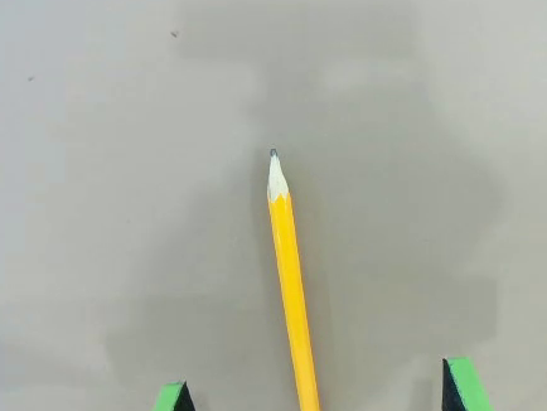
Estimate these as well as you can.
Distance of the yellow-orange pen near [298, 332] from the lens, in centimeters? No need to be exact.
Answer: ~16 cm
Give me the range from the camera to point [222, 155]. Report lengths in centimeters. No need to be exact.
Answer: ~16 cm
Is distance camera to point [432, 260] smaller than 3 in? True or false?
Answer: false
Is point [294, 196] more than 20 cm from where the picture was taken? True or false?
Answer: false
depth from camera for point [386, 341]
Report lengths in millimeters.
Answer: ~170 mm
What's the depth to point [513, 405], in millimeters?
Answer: ~177 mm
